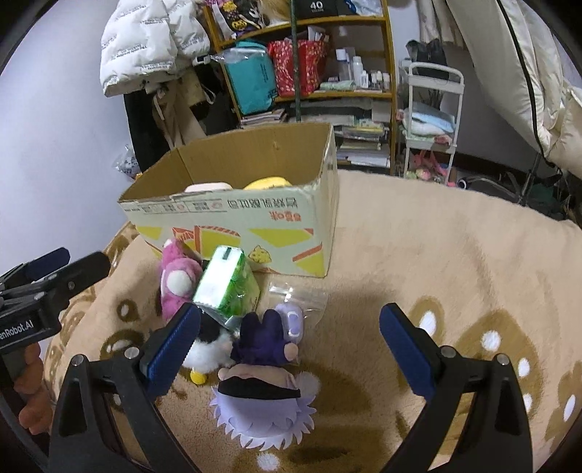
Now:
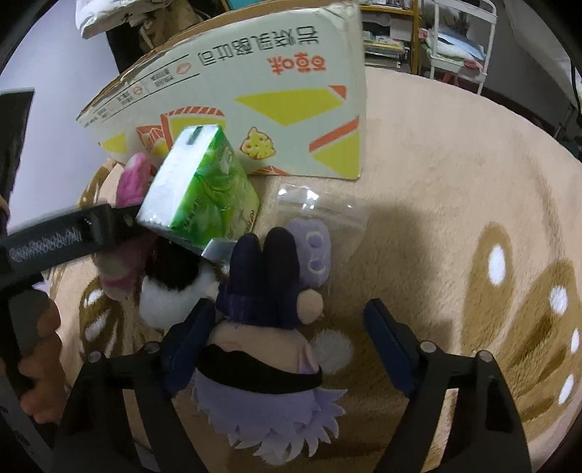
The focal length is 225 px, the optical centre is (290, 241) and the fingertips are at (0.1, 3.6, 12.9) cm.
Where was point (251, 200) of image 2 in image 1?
[255, 291]
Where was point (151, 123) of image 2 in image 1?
[186, 228]
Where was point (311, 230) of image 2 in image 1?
[290, 311]
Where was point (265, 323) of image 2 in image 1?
[265, 363]
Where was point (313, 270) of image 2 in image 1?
[291, 334]
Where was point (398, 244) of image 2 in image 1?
[350, 317]
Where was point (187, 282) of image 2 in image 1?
[213, 339]
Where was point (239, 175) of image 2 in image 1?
[250, 276]
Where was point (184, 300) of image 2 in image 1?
[210, 349]
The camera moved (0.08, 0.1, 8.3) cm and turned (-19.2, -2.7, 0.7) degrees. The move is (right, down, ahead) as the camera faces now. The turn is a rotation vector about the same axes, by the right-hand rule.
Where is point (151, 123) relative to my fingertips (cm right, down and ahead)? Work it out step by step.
Match in image 1: (186, 228)
Lens distortion: too large to triangulate
Estimated depth: about 12.1 cm
Right of the camera: about -9.8 cm
Down from the camera: about -8.4 cm
Offset = (right, down, depth) - fingertips = (-9.8, -8.4, 12.1) - (0.1, 3.6, 12.9) = (-9.9, -12.0, -0.8) cm
If I closed now, would that point be between the fingertips? no
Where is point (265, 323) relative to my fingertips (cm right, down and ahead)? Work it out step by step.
Match in image 1: (265, 363)
Lens distortion: too large to triangulate
Estimated depth: about 9.3 cm
Right of the camera: about -1.1 cm
Down from the camera: about 3.6 cm
Offset = (right, down, depth) - fingertips = (-1.1, 3.6, 9.3) - (0.1, 3.6, 12.9) = (-1.2, 0.0, -3.6) cm
If I closed now, would that point be between the fingertips? maybe
